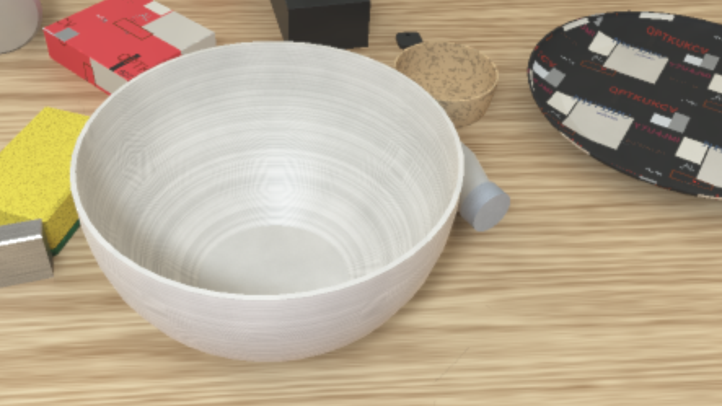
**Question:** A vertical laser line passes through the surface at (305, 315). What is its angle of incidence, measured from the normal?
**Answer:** 87 deg

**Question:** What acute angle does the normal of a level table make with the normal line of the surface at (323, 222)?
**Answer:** 40 deg

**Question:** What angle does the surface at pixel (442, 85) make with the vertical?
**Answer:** 90 deg

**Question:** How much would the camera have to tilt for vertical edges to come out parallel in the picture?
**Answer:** 44 deg

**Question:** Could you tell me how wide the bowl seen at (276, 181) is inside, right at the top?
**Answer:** 0.195 m

